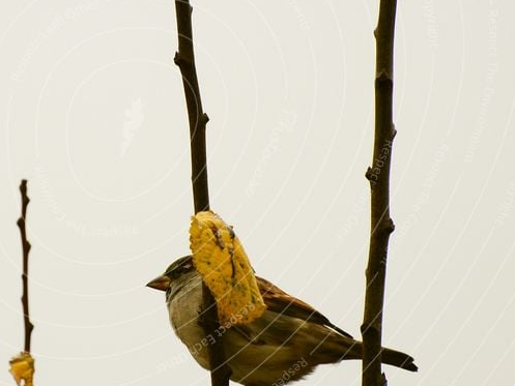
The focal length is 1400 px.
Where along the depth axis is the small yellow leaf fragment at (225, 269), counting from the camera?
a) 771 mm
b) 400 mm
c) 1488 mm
a
